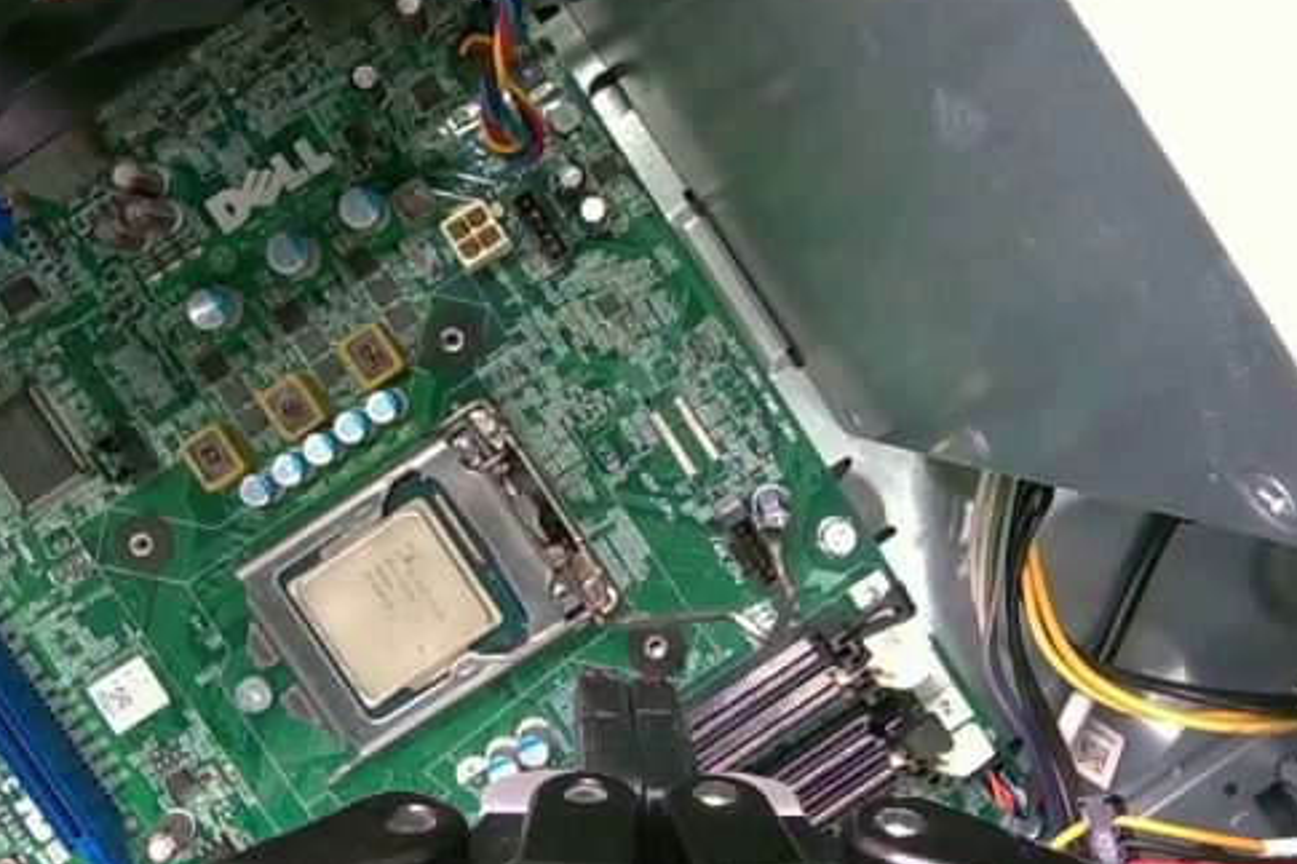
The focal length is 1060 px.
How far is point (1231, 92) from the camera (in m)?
0.075
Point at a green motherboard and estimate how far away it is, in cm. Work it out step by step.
Position in the image: (70, 405)
Edge pixels: (15, 651), (666, 224)
Size in the image = sqrt((666 - 15)^2 + (651 - 224)^2) = 779 px
Real size: about 15.8 cm
Depth = focal length * real size / size in the image = 1060 * 15.8 / 779 = 21.5 cm
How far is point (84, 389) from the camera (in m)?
0.213
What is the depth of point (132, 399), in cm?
21.3
